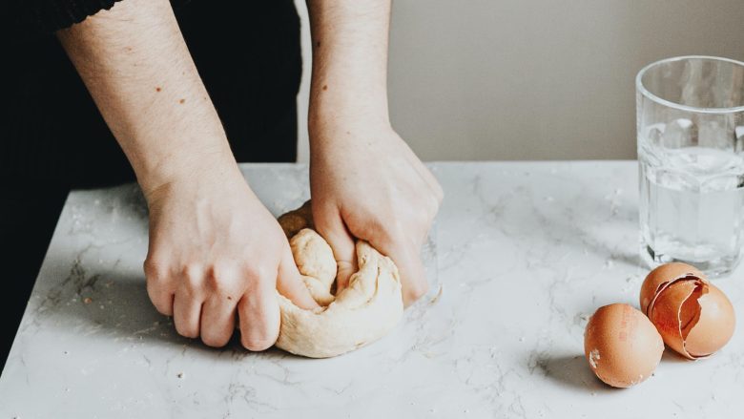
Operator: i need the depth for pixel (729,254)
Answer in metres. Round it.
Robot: About 0.88 m
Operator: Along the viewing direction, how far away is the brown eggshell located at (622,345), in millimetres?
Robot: About 780 mm
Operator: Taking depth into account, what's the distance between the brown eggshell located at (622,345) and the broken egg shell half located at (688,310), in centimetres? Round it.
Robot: About 6 cm
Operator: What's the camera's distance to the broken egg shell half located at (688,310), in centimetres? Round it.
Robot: About 81 cm
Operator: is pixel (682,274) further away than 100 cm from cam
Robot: Nope
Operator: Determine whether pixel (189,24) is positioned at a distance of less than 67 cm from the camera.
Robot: Nope
